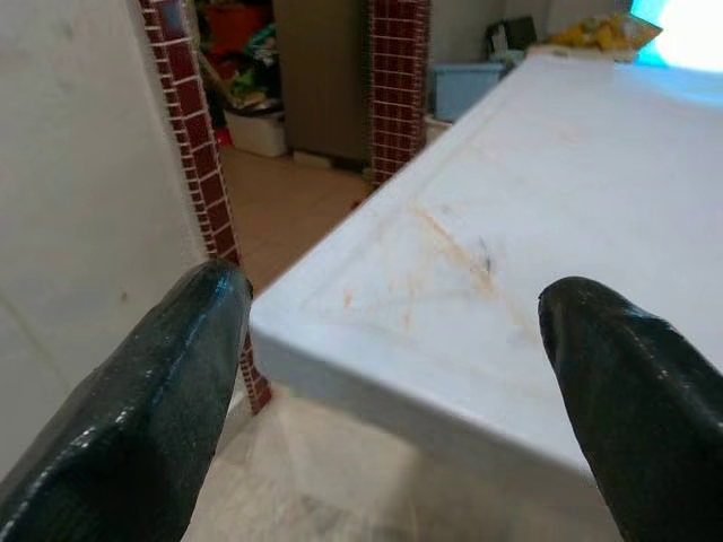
> How far into the scene is point (411, 318), counting from the camera?
~267 millimeters
> Estimate depth: point (339, 513).
~870 millimeters
> Is point (529, 125) in front of point (458, 172), as seen from the camera? Reply YES or NO.
NO
> Can you tell how far point (186, 489) is from the camera?
~70 millimeters
> Depth of point (69, 102) minus depth of point (428, 200)?
~188 millimeters
